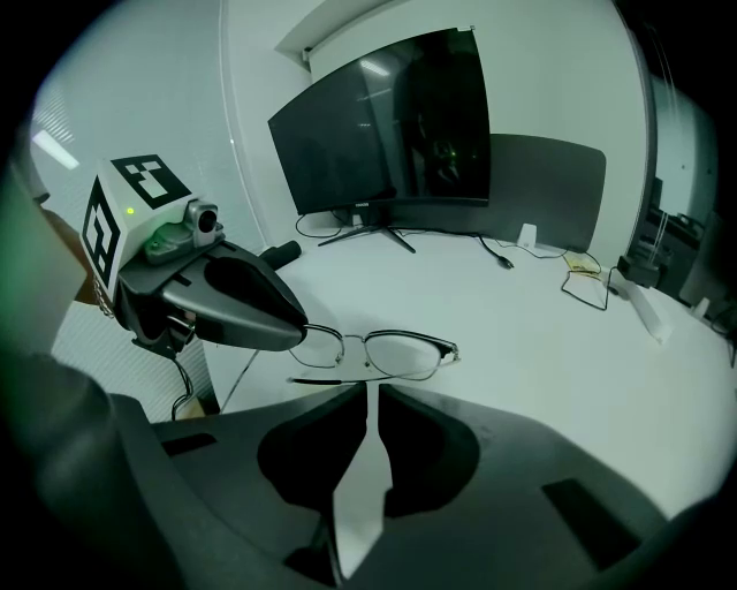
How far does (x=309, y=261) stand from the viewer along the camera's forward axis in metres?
0.474

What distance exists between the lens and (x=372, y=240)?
20.30 inches

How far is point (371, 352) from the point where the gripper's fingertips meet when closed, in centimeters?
9.4

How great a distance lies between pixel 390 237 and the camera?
508 millimetres

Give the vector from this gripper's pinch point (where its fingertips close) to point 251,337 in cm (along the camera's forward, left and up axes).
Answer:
(0.0, 7.6, 2.6)

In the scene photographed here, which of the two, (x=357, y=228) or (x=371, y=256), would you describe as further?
(x=357, y=228)

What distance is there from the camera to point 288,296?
0.464 ft

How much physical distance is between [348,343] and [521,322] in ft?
0.747

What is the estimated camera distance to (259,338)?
4.32 inches

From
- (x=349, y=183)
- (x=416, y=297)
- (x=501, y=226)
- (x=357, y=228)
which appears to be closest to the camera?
(x=416, y=297)

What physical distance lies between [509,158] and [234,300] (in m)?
0.526

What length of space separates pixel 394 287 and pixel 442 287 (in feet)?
0.265

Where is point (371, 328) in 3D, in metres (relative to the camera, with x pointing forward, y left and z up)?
(0.229, 0.000, -0.042)

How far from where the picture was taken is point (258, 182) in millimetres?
622

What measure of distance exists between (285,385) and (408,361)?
0.144 meters

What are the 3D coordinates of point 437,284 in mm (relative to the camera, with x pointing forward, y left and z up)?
(285, -112, 23)

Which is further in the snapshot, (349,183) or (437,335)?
(349,183)

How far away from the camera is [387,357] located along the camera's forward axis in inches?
7.45

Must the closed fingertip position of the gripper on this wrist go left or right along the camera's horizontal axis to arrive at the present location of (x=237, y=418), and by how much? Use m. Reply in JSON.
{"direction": "left", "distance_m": 0.042}

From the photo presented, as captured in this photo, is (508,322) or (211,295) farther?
(508,322)

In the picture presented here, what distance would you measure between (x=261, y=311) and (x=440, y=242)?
43.8 centimetres

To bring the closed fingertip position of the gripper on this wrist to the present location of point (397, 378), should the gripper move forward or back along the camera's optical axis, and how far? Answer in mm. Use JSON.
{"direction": "forward", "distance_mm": 60}

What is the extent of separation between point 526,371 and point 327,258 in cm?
46.6

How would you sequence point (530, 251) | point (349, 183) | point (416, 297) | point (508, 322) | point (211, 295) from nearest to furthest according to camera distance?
point (211, 295) < point (508, 322) < point (416, 297) < point (530, 251) < point (349, 183)

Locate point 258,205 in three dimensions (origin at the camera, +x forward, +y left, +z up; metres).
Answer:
(0.668, 0.518, 0.424)

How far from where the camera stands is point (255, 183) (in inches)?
24.19

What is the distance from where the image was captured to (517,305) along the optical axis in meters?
0.209
